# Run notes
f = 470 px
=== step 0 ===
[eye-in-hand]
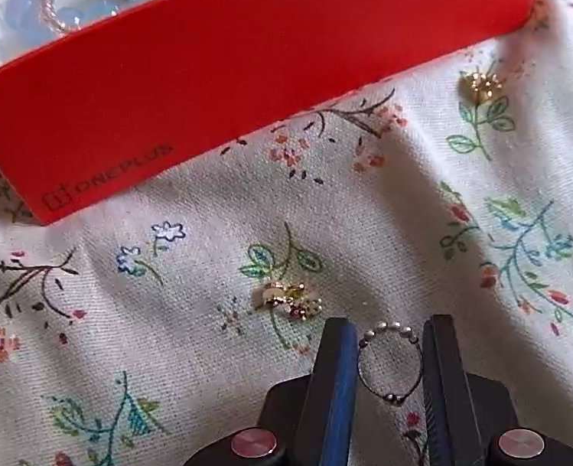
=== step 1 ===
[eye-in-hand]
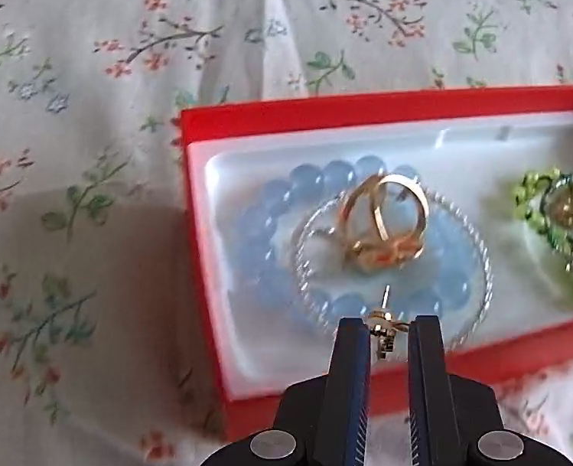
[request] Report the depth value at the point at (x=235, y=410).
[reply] 13.3 centimeters
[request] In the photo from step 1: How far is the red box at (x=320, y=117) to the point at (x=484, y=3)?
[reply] 16.9 centimeters
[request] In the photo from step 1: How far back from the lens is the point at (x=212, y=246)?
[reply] 16.4 centimeters
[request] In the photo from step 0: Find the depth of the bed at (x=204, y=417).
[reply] 13.2 centimeters
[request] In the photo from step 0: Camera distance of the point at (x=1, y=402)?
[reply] 13.3 centimeters
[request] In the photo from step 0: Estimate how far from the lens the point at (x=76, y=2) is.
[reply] 14.6 centimeters
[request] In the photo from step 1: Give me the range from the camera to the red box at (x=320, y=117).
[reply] 18.4 centimeters
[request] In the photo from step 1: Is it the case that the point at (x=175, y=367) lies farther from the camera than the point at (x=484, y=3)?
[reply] no
